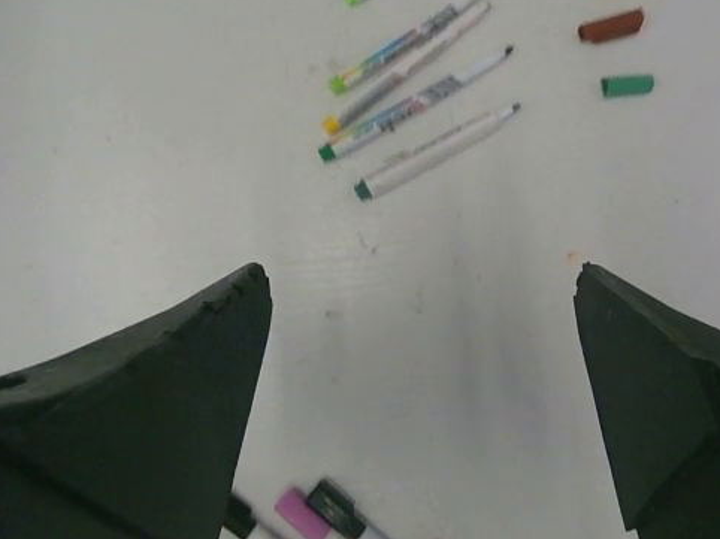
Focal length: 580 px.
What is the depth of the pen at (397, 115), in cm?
35.9
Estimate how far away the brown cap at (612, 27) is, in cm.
37.2
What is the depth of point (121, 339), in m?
0.095
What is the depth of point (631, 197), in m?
0.353
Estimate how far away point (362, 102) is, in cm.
34.0
